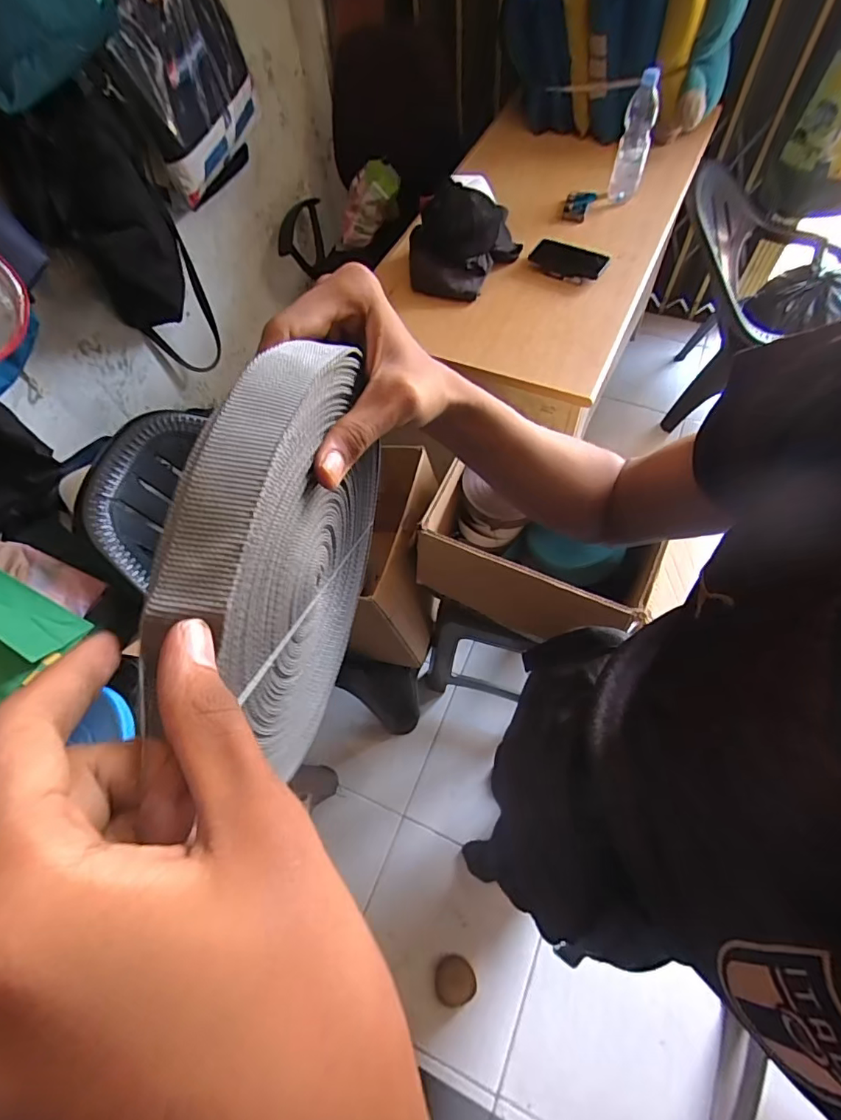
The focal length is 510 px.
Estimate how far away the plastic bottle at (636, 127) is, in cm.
122.0
